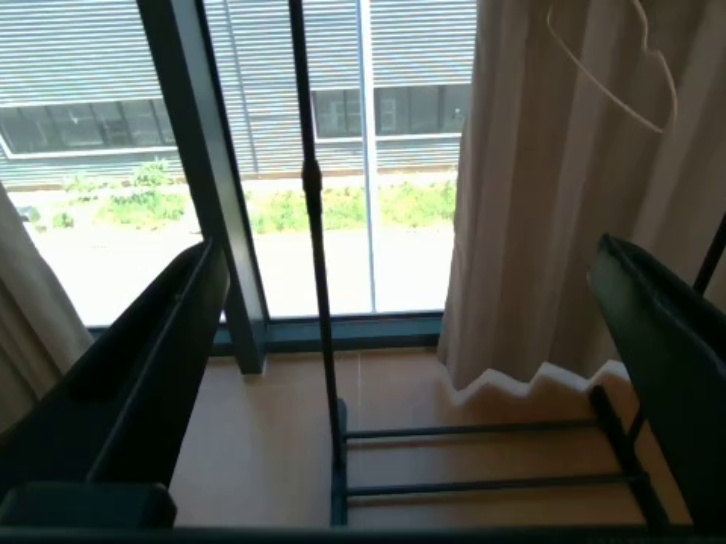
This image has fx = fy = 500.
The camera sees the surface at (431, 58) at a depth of 1.13 m.
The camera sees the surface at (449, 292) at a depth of 1.29 m.
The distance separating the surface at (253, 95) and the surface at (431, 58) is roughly 0.43 m.
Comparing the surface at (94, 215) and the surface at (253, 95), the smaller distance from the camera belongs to the surface at (253, 95).
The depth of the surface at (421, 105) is 1.21 m.
